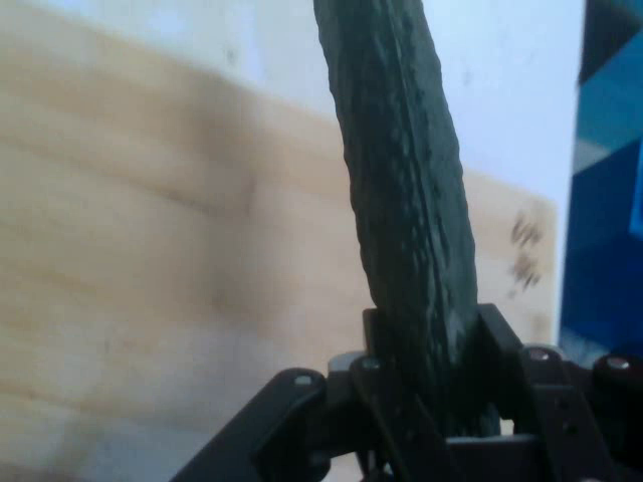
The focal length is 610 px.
Q1. What is the distance between the camera and the board at [151, 252]?
A. 19 inches
B. 66 inches
C. 36 inches
D. 10 inches
A1. D

Q2. How far off is the surface at [47, 460] from whoever took this picture?
A. 18 inches
B. 4 inches
C. 9 inches
D. 38 inches
A2. C

Q3. How far from the camera would you say the cucumber at [402, 200] is?
A. 2 inches
B. 4 inches
C. 6 inches
A3. C

Q4. Judge whether the surface at [320, 128] lies more than 20 inches away from the camera.
A. No
B. Yes
A4. A

